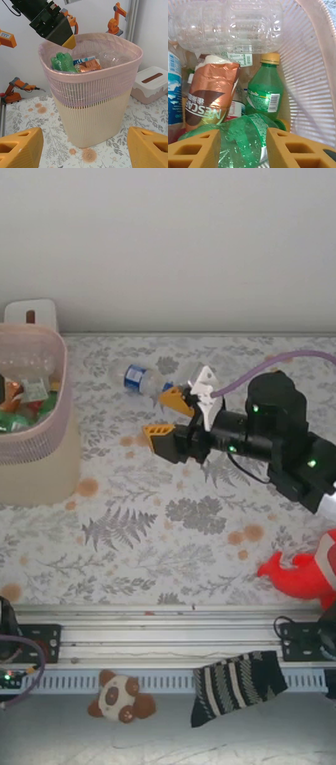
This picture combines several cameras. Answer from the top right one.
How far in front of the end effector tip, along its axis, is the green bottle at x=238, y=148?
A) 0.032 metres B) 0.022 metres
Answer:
A
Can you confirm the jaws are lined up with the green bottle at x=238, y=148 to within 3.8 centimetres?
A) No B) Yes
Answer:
A
